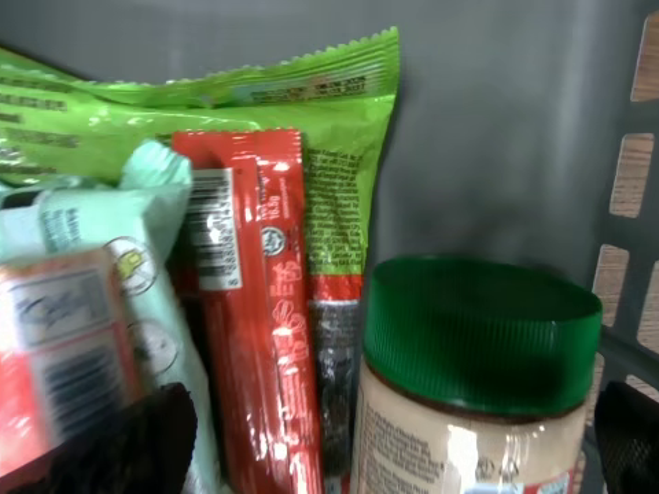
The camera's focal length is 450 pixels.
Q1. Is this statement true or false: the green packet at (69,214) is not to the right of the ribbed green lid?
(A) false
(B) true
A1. B

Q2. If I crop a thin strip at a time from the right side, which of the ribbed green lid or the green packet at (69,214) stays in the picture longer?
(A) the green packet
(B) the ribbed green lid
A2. A

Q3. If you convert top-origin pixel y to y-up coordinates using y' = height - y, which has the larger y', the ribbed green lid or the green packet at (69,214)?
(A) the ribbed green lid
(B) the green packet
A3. B

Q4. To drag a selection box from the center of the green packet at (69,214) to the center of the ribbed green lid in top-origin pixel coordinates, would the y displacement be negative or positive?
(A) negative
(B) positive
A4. B

